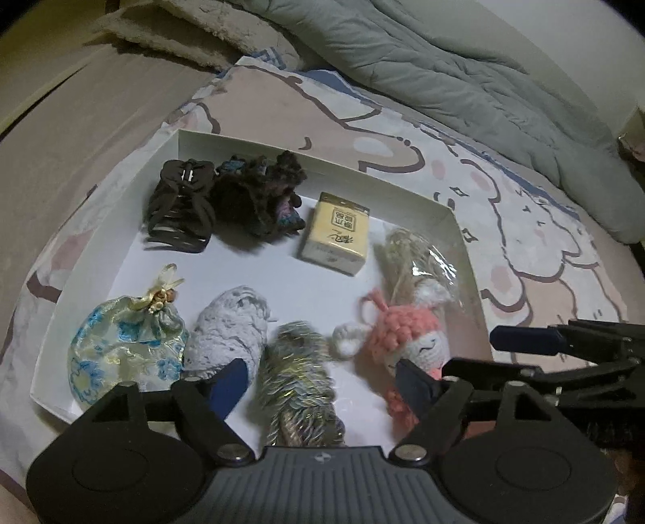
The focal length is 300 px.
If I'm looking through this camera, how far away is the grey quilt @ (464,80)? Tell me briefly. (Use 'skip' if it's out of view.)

0.609 metres.

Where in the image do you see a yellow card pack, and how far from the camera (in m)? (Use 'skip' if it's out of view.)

(337,238), 0.257 metres

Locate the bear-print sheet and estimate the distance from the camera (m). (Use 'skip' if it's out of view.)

(524,225), 0.463 metres

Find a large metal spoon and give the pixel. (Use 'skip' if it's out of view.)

skip

